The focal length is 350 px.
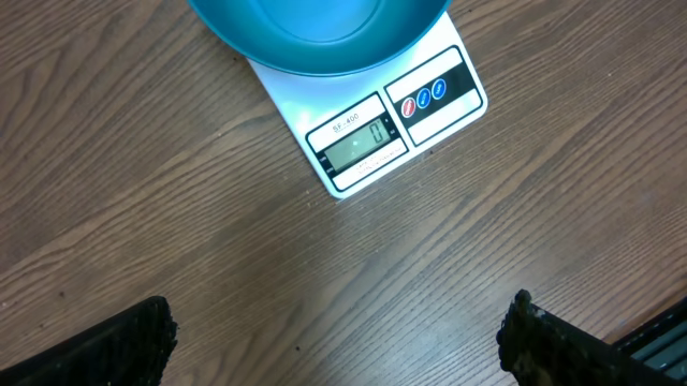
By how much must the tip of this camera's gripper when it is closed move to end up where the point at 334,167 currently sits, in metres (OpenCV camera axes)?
(-0.007, -0.055, 0.187)

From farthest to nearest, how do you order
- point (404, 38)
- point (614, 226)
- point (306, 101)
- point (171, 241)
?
point (614, 226), point (171, 241), point (306, 101), point (404, 38)

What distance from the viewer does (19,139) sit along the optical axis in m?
0.279

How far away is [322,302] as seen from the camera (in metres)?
0.312

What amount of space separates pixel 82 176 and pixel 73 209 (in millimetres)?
29

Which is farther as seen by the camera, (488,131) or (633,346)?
(633,346)

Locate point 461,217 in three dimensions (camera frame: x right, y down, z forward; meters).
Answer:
(0.104, 0.021, 0.312)

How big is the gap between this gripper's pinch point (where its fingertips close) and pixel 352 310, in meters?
0.231

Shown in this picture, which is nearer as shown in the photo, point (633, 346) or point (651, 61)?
point (651, 61)

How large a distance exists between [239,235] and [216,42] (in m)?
0.161

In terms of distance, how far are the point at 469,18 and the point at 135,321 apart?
0.318 m

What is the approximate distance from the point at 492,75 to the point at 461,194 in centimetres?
10.6

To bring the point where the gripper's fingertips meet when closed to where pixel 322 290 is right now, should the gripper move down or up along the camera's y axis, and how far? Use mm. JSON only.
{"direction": "down", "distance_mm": 52}

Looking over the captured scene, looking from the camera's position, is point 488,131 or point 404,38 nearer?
point 404,38

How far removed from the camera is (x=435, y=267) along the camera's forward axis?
0.315m

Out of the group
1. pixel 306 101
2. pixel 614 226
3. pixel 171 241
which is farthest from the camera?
pixel 614 226

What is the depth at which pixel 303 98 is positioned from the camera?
0.882ft

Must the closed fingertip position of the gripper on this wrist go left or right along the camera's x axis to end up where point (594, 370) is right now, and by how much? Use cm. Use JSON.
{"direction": "right", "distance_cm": 4.8}

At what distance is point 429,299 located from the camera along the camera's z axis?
0.318 meters

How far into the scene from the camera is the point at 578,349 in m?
0.069

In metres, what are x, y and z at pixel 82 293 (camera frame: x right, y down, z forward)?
(-0.225, 0.086, 0.296)

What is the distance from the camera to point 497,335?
12.84 inches

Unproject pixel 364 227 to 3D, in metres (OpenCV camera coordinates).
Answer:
(0.017, 0.030, 0.307)

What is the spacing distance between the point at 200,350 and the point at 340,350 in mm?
126

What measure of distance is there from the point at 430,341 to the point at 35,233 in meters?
0.355

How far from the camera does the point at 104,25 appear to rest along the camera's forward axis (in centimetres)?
27.5

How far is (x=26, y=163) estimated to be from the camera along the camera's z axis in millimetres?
282
